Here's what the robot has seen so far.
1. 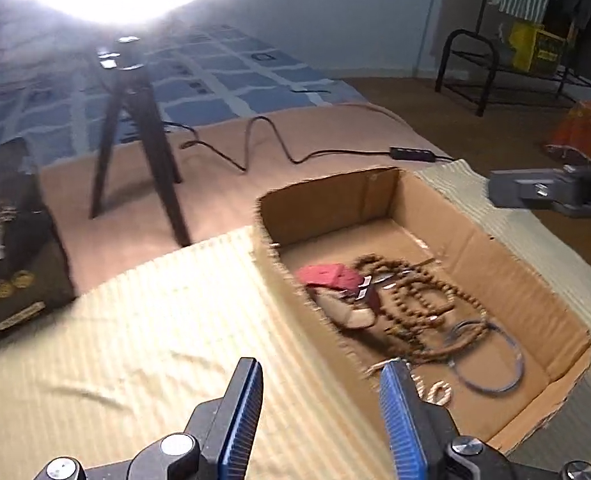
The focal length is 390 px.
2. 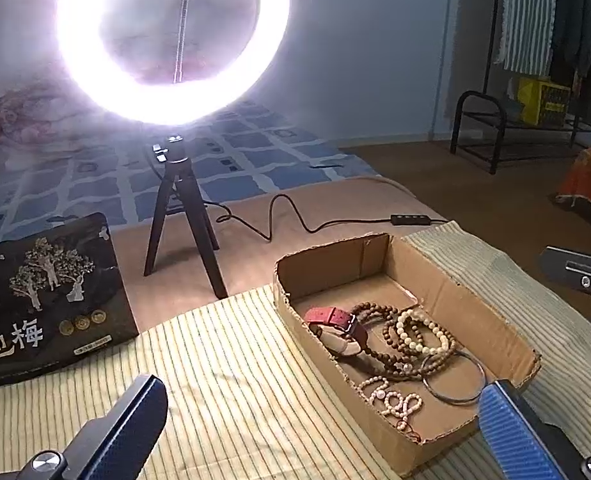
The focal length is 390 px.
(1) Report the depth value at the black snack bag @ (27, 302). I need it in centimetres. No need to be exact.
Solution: 34 cm
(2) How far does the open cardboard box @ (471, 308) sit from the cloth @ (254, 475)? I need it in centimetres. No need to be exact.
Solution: 28 cm
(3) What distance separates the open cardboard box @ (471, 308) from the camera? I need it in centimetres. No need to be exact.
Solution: 39 cm
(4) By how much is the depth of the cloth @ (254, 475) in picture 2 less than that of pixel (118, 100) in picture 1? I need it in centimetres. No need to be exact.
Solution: 4 cm
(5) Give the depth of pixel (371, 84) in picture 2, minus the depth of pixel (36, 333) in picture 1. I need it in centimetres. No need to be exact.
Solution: 168 cm
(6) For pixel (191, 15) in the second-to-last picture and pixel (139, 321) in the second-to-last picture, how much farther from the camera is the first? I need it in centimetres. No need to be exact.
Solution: 110 cm
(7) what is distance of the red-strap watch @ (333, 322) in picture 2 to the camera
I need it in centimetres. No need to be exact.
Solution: 36 cm
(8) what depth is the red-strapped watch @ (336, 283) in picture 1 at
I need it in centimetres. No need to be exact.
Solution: 26 cm
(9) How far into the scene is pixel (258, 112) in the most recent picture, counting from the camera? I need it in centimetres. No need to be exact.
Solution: 143 cm
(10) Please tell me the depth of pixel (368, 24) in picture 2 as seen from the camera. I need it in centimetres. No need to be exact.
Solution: 178 cm
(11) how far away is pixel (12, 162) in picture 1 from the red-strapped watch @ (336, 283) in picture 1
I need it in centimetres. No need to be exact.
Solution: 26 cm
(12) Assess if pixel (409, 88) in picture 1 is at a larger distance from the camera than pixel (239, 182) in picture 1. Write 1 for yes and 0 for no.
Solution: 1
